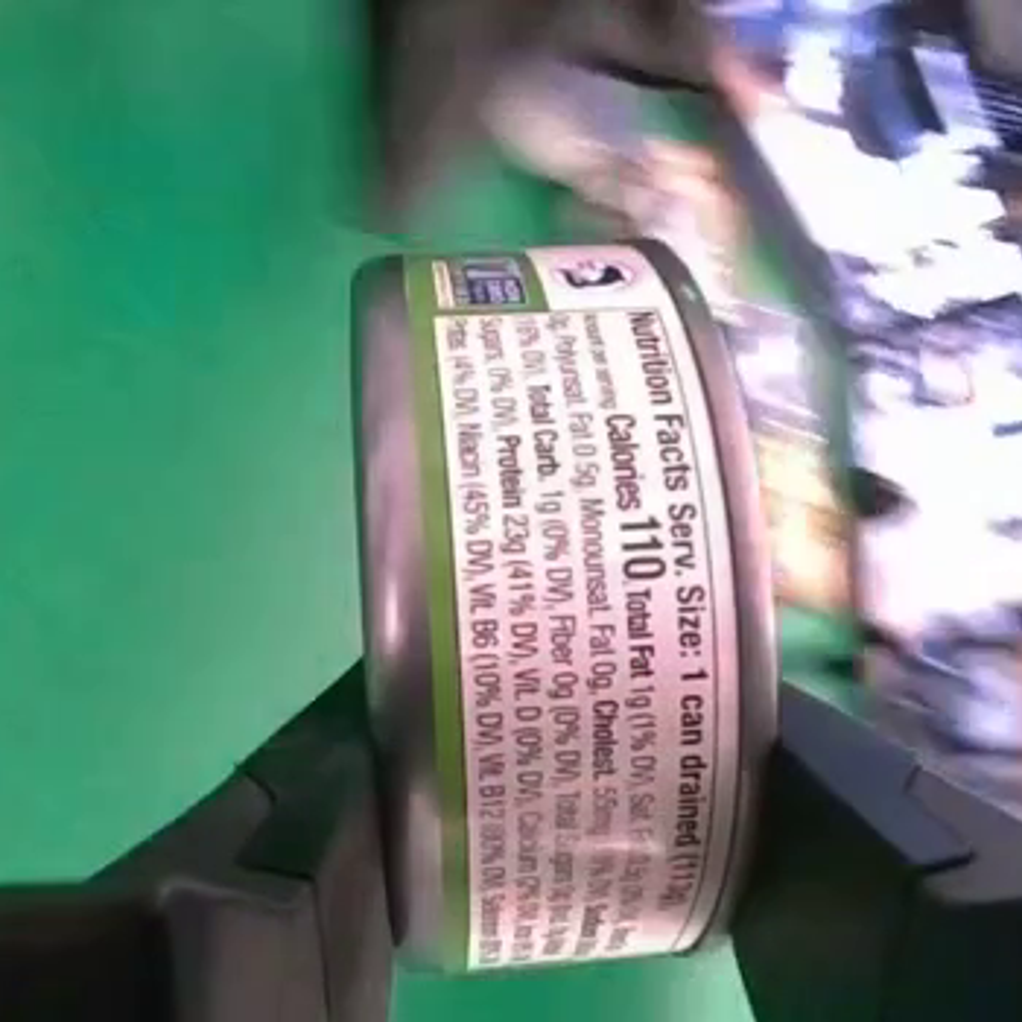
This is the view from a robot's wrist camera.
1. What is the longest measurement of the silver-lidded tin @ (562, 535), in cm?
6.7 cm
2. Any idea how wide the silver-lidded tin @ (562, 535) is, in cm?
3.3 cm
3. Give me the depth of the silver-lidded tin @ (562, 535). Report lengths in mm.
76 mm
